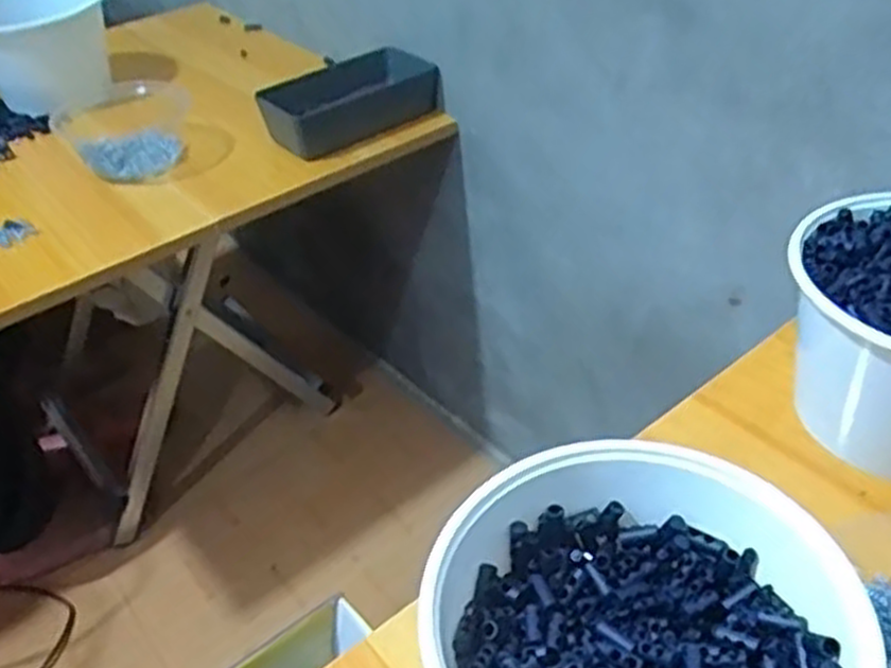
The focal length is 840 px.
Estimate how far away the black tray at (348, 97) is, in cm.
90.1
